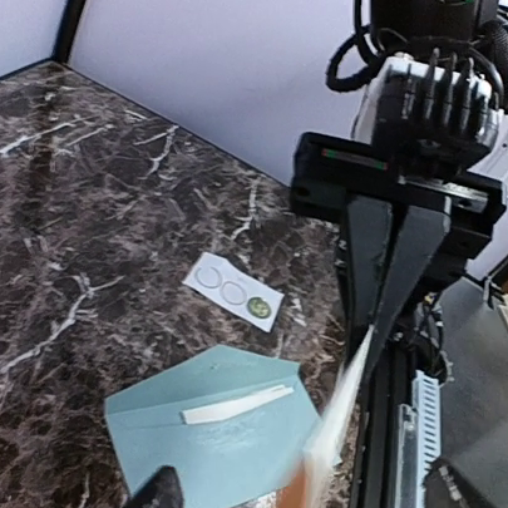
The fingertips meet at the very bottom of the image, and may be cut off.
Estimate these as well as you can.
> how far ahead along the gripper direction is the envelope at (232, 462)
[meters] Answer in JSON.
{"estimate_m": 0.193}
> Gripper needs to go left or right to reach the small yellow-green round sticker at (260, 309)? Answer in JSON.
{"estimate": "left"}
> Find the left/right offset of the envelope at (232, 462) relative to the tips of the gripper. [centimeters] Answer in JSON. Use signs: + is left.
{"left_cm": 6.1}
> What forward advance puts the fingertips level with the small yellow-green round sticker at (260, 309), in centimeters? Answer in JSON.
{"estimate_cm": 38.4}
